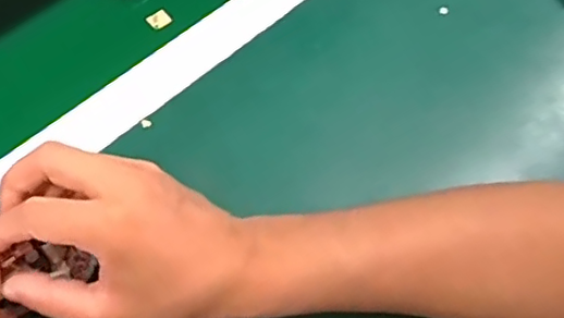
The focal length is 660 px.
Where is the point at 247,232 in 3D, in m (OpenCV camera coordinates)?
(-0.019, 0.038, 0.357)

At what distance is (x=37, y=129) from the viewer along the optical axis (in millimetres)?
482

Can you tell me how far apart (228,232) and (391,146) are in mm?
167

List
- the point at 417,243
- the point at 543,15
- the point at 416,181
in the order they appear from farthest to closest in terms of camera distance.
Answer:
1. the point at 543,15
2. the point at 416,181
3. the point at 417,243

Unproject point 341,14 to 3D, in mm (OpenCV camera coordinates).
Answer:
(46, -113, 511)

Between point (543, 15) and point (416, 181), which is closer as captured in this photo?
point (416, 181)

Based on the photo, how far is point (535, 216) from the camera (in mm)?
360

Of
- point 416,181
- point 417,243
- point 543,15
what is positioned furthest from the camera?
point 543,15

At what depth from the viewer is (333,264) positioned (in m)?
0.351

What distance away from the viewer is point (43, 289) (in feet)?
1.095

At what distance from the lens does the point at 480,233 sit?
0.350 metres

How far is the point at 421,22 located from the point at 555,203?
195 millimetres

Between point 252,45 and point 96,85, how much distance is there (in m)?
0.124

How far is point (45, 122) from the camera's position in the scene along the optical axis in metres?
0.485

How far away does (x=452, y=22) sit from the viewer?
1.675ft

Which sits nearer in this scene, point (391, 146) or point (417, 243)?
point (417, 243)

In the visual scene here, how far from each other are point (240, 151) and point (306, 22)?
0.398ft

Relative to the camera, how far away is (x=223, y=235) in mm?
346

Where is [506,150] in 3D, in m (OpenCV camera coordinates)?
(0.152, -0.007, 0.468)

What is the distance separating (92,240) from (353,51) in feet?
0.872

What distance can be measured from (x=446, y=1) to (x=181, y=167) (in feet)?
0.805

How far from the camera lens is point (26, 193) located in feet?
1.098
